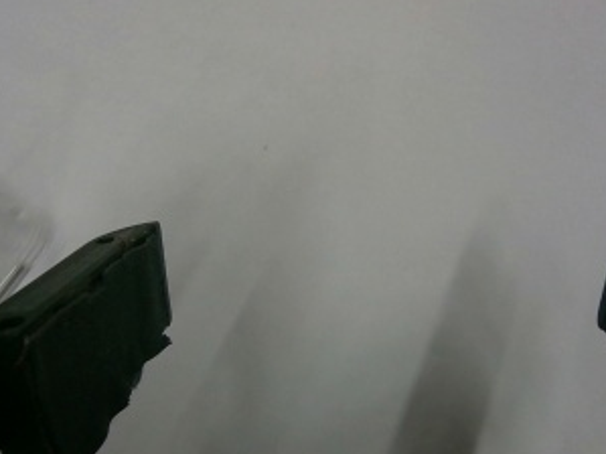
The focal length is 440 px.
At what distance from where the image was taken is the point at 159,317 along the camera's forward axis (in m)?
0.087

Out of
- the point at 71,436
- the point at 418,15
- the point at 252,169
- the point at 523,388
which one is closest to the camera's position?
the point at 71,436

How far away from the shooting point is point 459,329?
127mm

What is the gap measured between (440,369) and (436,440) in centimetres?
1.9

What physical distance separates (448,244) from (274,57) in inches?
3.64

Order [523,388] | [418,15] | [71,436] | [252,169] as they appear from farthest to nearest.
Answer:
[418,15]
[252,169]
[523,388]
[71,436]

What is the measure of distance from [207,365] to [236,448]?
0.072ft

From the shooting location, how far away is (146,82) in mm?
155

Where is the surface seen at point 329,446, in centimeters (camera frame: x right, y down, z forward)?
(0.7, 5.7, 11.3)

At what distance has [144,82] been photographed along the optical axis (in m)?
0.155

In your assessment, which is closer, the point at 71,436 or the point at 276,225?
the point at 71,436

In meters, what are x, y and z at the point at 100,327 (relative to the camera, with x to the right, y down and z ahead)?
(-0.031, 0.015, 0.071)

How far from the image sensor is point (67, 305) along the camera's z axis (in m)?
0.065

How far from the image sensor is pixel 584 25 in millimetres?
182

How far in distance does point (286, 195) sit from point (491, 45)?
110 millimetres

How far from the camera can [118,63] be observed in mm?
158

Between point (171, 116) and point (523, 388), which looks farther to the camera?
point (171, 116)

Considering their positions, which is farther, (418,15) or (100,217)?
(418,15)

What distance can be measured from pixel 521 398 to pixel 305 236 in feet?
0.257

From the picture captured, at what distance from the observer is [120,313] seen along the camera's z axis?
0.076 metres

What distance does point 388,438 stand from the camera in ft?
0.376

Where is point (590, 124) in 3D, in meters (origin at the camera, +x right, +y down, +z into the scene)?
(0.112, -0.040, 0.161)

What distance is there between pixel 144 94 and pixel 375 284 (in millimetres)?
100
